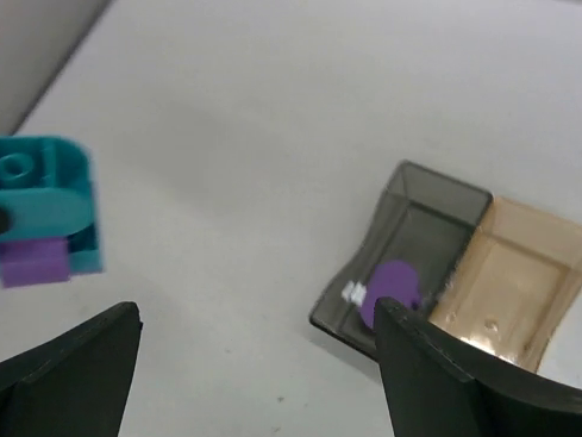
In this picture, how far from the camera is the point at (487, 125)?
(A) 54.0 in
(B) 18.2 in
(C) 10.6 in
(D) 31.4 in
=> B
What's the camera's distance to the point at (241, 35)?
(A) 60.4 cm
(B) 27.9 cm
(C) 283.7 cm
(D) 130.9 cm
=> A
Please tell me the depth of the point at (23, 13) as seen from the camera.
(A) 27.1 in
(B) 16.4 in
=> A
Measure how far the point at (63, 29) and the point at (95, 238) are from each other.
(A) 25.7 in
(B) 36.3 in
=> A
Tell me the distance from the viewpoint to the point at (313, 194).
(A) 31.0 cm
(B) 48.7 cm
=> B
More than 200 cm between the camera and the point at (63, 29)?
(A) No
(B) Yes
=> A
